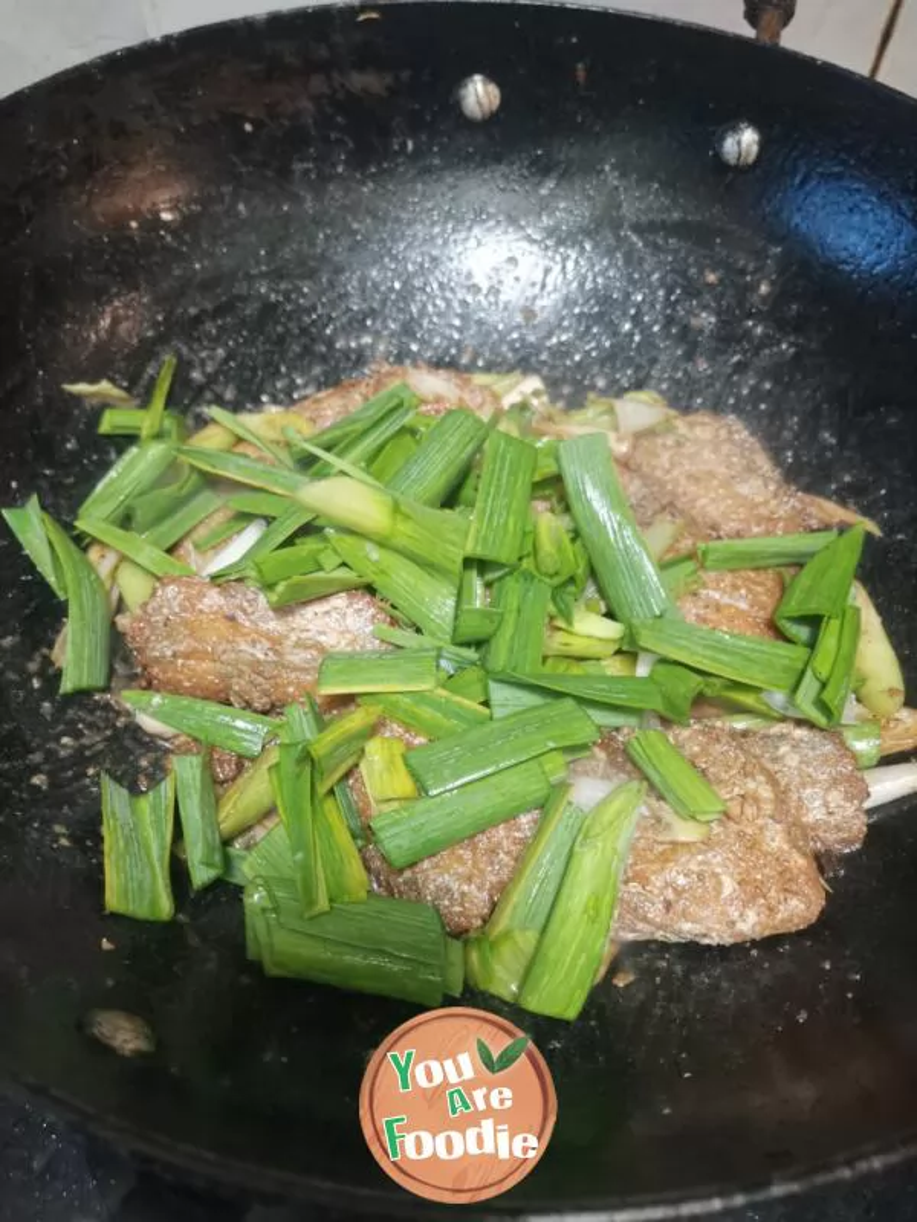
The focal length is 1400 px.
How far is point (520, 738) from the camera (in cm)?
35.5
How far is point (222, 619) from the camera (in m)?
0.38
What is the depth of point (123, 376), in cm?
43.6
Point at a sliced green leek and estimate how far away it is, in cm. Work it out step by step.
Location: (584, 909)
Edges: (547, 1013), (633, 781)
Size in pixels = sqrt((633 - 547)**2 + (1013 - 781)**2) = 247 px
Actual size ~ 6.0 cm
Distance = focal length * actual size / size in pixels = 1400 * 6.0 / 247 = 34.0 cm
